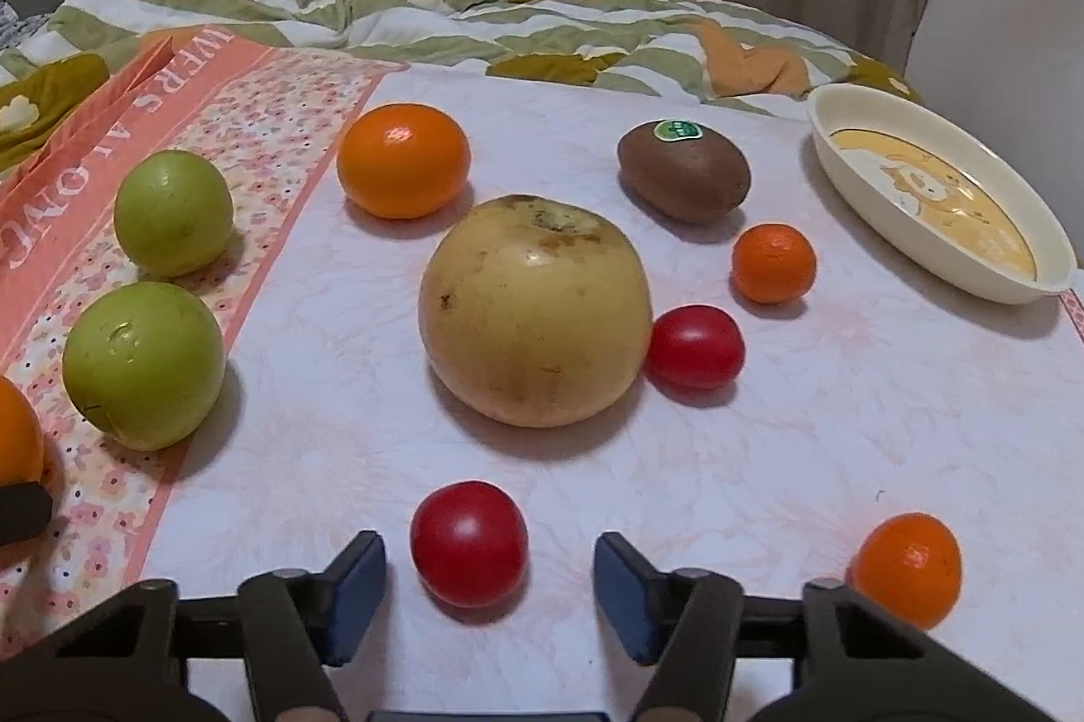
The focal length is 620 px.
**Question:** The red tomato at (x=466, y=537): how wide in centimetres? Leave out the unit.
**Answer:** 3.0

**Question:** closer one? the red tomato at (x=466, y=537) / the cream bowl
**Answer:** red tomato

